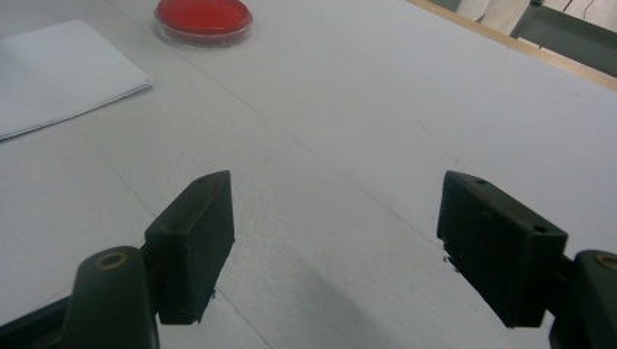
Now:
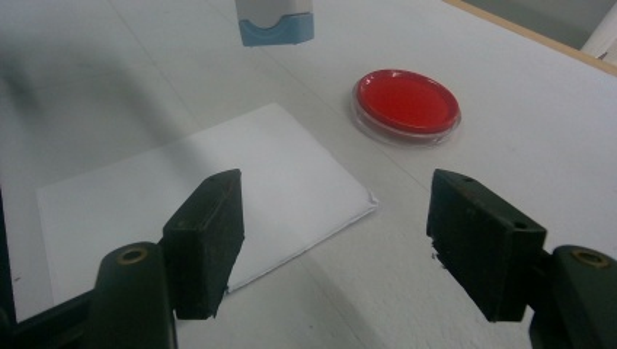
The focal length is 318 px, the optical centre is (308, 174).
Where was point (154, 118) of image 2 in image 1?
out of view
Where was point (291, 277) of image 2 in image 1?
[58, 132]
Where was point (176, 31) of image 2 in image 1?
out of view
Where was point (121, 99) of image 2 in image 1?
out of view
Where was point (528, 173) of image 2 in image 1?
[303, 62]
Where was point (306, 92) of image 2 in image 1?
[117, 13]
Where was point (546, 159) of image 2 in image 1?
[322, 53]
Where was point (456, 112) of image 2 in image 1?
[244, 19]
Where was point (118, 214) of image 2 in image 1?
out of view
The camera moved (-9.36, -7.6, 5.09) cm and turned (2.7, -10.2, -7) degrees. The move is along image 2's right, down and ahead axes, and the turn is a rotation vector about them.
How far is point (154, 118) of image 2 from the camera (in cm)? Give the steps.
Same point in image 1: out of view, so can't triangulate
Depth by eye ≈ 20.9 cm
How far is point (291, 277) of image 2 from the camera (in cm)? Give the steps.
Same point in image 1: (58, 132)
Lens distortion: small
With the camera's turn undone = (58, 132) rotated by (-2.7, 10.2, 7) degrees = (145, 127)
Shift in y = 127 − 277 = -150 px
Pixels from centre = 127 − 174 = -47 px
Depth = (focal length × move down − pixels from centre × move ahead) ÷ shift = (318 × (-7.6) − (-47) × 5.09) ÷ (-150) = (-2416.8 − (-239.23)) ÷ (-150) = -2177.57 ÷ (-150) = 14.5 cm
